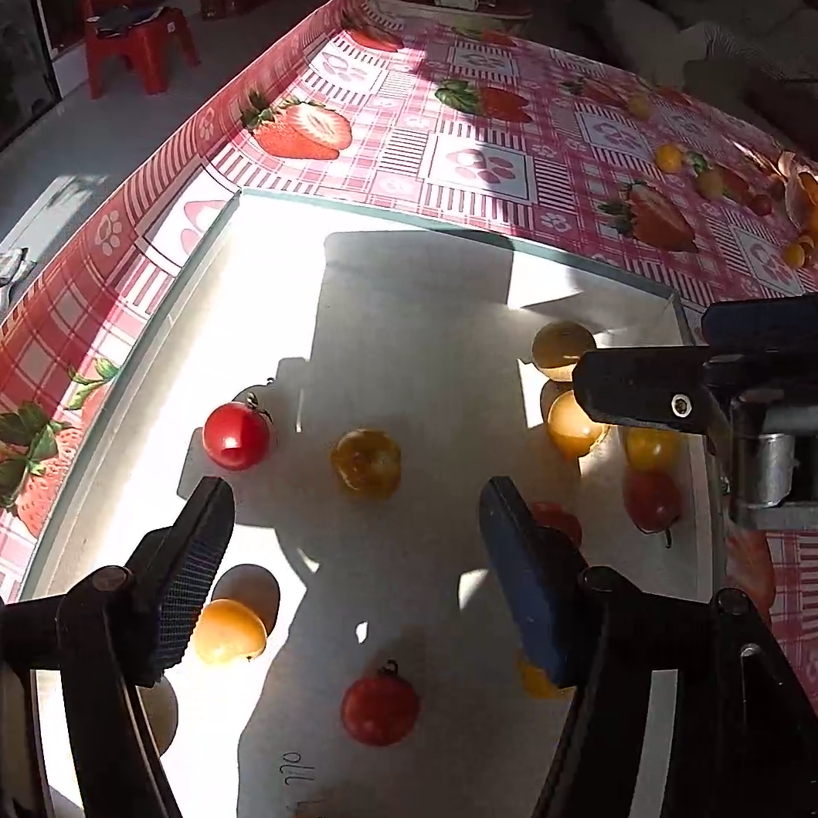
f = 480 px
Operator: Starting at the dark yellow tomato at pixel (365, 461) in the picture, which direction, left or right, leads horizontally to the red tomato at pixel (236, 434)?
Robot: Left.
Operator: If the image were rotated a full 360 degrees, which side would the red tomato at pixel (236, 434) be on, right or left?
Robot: Left.
